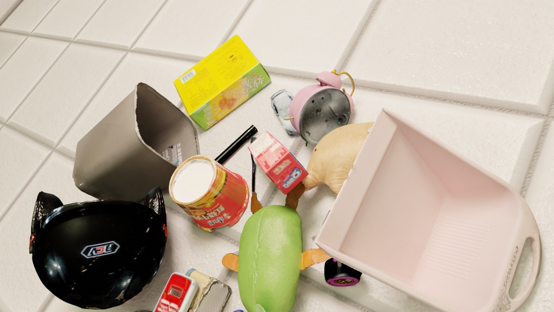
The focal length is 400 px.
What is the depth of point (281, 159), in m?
0.711
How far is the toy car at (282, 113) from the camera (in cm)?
86.3
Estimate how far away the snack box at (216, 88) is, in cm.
98.5
